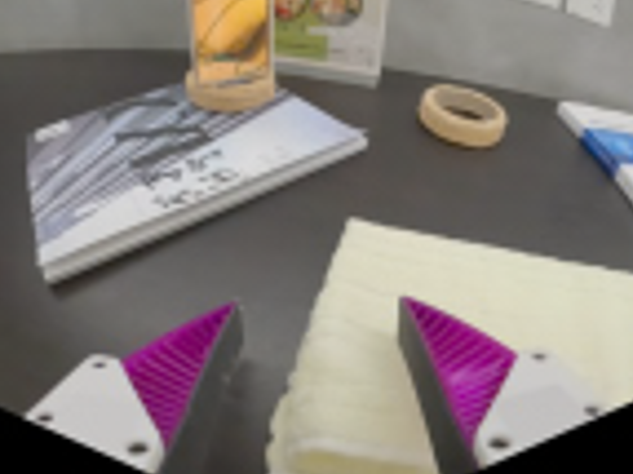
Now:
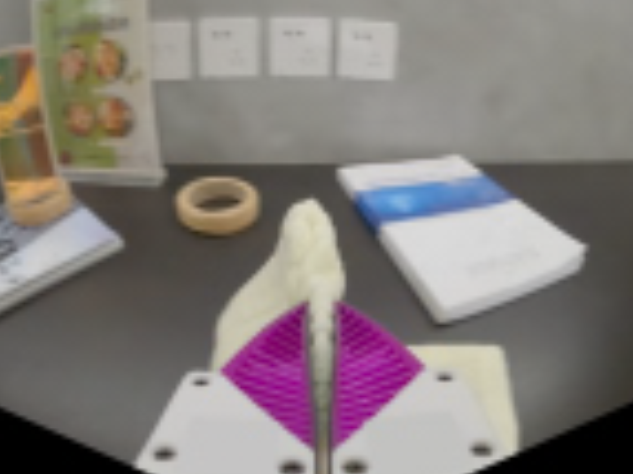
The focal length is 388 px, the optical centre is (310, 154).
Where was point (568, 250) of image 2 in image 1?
out of view
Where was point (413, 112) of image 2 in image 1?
[619, 64]
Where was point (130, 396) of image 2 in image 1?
hidden
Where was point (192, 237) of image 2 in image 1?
[437, 144]
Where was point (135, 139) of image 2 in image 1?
[356, 31]
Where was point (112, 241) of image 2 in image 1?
[355, 138]
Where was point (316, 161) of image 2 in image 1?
[530, 92]
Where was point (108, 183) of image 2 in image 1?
[311, 76]
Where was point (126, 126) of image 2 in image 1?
[349, 14]
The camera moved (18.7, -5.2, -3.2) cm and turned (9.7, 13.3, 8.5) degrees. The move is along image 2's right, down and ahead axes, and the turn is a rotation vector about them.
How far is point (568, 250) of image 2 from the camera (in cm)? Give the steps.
In image 1: out of view, so can't triangulate
Estimated depth ≈ 36.5 cm
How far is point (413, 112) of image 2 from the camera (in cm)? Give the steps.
In image 1: (619, 64)
Lens distortion: too large to triangulate
Estimated depth ≈ 61.2 cm
